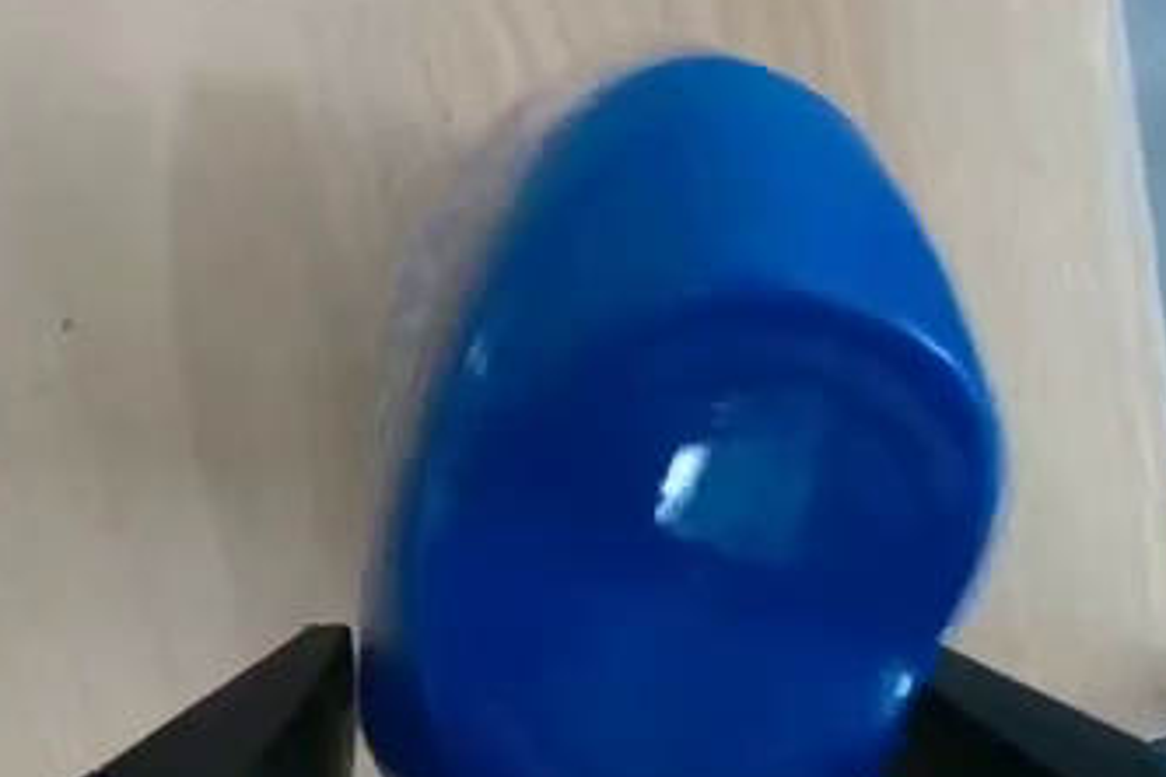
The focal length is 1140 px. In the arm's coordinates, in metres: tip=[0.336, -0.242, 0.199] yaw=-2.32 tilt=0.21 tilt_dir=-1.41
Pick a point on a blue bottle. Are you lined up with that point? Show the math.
Blue bottle: pixel (691, 505)
Spot straight below the gripper: (618, 667)
Offset right in the picture ≈ -0.002 m
Offset up in the picture ≈ 0.023 m
Picture right, in the arm's axes = (cos(yaw), sin(yaw)) = (cos(-2.32), sin(-2.32)) = (-0.681, -0.732)
Picture up, in the arm's axes = (-sin(yaw), cos(yaw)) = (0.732, -0.681)
Move = offset right * picture right + offset up * picture up = -0.002 * (-0.681, -0.732) + 0.023 * (0.732, -0.681) = (0.018, -0.014) m
Target = tip + move = (0.336, -0.242) + (0.018, -0.014) = (0.354, -0.256) m
Length of the move = sqrt(0.018^2 + (-0.014)^2) = 0.023 m
Lined up (within 0.02 m)? 0.023 >= 0.02, so no
